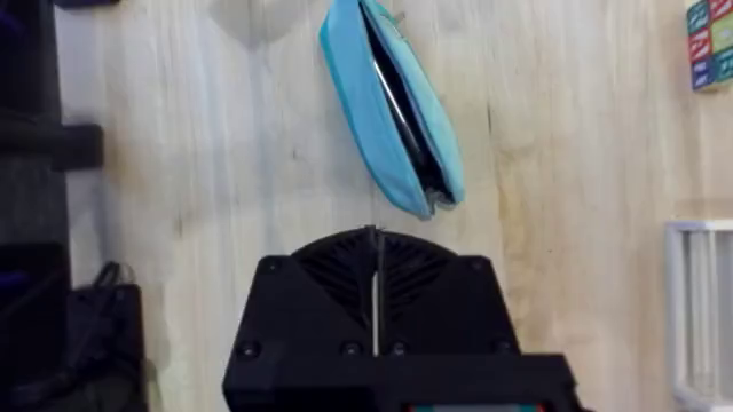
(1) Estimate the distance that separates point [635, 105] and point [206, 30].
A. 46.5 centimetres B. 12.1 centimetres C. 23.8 centimetres D. 6.2 centimetres
Solution: A
(2) Along the viewing direction, how far away is point [538, 335]?
A. 13.2 centimetres B. 24.2 centimetres C. 7.2 centimetres D. 44.1 centimetres
Solution: D
(3) Quick check: how far is point [102, 97] from point [538, 335]?
A. 26.5 centimetres B. 52.3 centimetres
Solution: B
(4) Looking at this photo, what's the depth of point [635, 105]?
A. 45.1 centimetres B. 25.5 centimetres
Solution: A
(5) Please tell me the depth of point [438, 167] as seen from the camera.
A. 36.9 centimetres B. 164.3 centimetres C. 17.5 centimetres D. 77.9 centimetres
Solution: A
